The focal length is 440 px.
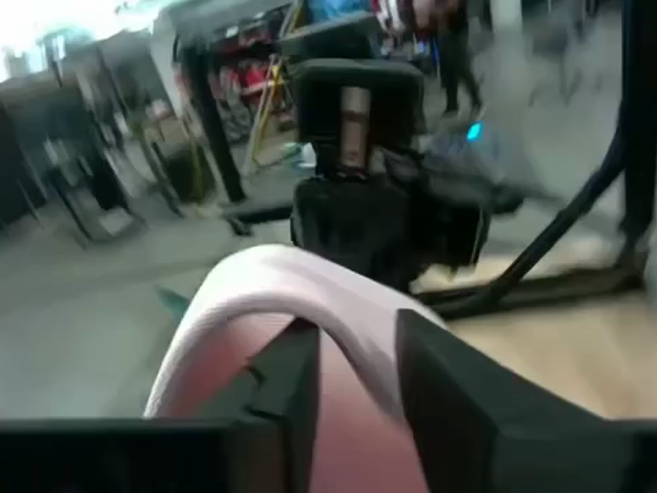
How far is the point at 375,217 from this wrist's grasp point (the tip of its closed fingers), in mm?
130

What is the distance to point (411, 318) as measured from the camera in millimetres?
99

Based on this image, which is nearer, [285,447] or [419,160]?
[285,447]

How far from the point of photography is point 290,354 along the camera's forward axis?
0.079 meters

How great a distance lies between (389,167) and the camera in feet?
0.762

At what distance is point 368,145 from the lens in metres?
0.230

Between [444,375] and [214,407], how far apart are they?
0.038m

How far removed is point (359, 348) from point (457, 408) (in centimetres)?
3.4

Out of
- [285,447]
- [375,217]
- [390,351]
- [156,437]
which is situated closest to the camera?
[156,437]

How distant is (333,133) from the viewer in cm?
22.7

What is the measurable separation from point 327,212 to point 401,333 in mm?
142

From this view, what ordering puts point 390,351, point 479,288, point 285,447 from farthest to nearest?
point 479,288 > point 390,351 > point 285,447

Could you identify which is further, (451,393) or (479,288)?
(479,288)

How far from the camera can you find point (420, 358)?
0.085m

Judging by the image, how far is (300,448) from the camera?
69 mm

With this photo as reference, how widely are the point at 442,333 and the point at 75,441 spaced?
0.233ft

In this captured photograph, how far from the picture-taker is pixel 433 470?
0.263 feet

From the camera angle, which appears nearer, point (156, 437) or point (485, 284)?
point (156, 437)

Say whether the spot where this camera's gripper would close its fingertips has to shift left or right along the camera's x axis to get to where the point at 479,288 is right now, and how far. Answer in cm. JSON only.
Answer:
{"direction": "right", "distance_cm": 27.8}

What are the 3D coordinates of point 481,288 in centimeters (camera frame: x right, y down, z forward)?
(28.8, 7.9, 84.2)

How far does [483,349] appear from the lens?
753 mm

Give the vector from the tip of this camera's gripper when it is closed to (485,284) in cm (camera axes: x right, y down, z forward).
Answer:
(29.1, 5.2, 74.0)

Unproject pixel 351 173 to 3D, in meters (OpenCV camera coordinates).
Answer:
(0.011, -0.038, 0.229)

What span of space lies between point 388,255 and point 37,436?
216 millimetres

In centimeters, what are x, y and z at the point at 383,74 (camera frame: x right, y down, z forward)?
(2.8, -8.8, 22.7)

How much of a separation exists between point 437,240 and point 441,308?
59.9 centimetres

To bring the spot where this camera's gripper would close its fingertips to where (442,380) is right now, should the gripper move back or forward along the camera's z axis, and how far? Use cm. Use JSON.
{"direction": "back", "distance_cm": 3.5}
